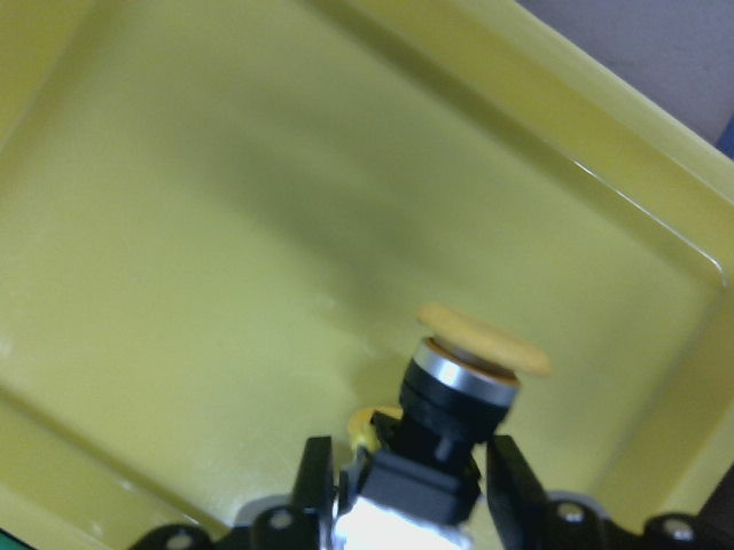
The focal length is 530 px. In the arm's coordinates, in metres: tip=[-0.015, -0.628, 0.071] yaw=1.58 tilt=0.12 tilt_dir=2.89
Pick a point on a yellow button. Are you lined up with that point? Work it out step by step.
Yellow button: pixel (459, 395)
Going straight down, the gripper lands at: (408, 466)
Gap right in the image ≈ 0.011 m
Gap up in the image ≈ 0.027 m
Image right, in the arm's axes = (cos(yaw), sin(yaw)) = (cos(1.58), sin(1.58)) = (-0.009, 1.000)
Image up, in the arm's axes = (-sin(yaw), cos(yaw)) = (-1.000, -0.009)
Move = gap right × image right + gap up × image up = 0.011 × (-0.009, 1.000) + 0.027 × (-1.000, -0.009) = (-0.027, 0.011) m
Target = tip + move = (-0.015, -0.628) + (-0.027, 0.011) = (-0.042, -0.617) m
Length of the move = √((-0.027)² + 0.011²) = 0.029 m
Lined up (within 0.02 m)? 0.029 ≥ 0.02, so no
